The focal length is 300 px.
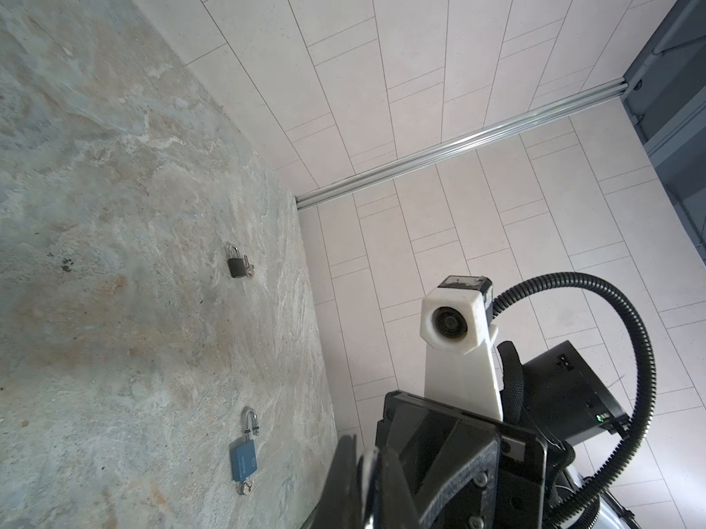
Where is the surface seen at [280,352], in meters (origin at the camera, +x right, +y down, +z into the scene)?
(-0.135, 0.157, 0.547)

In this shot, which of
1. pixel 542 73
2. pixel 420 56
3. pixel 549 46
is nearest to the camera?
pixel 420 56

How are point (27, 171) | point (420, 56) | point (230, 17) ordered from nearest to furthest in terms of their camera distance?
point (27, 171) < point (230, 17) < point (420, 56)

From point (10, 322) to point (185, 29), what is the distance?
0.497 meters

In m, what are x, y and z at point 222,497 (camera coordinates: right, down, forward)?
(-0.147, 0.245, 0.320)

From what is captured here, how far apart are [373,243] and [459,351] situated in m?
0.731

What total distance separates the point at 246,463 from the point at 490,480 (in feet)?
1.036

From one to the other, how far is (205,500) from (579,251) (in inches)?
35.61

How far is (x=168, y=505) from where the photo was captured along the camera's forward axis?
0.259 m

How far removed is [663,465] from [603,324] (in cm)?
28.9

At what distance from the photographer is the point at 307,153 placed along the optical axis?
809 mm

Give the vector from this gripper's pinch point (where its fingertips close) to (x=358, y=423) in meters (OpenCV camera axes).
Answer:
(0.016, 0.347, 0.682)

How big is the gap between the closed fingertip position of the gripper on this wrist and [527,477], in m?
0.131

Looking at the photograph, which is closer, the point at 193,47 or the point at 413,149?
the point at 193,47

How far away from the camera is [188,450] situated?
0.973 ft

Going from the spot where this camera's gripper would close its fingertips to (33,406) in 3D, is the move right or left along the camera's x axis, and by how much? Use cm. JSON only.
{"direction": "left", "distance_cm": 21.4}

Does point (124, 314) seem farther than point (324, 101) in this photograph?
No

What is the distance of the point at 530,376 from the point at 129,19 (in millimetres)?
611

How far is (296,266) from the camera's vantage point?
0.762 metres

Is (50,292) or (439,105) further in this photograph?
(439,105)

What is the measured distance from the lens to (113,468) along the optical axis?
0.743ft

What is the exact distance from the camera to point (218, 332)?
0.396 m

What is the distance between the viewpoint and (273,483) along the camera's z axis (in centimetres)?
41.5

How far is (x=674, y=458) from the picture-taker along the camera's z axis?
607 millimetres

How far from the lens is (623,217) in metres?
0.752

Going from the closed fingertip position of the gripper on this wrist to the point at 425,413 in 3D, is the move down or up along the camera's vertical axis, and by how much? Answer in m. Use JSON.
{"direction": "down", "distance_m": 0.031}

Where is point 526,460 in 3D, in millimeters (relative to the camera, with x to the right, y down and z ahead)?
(99, 105, 162)
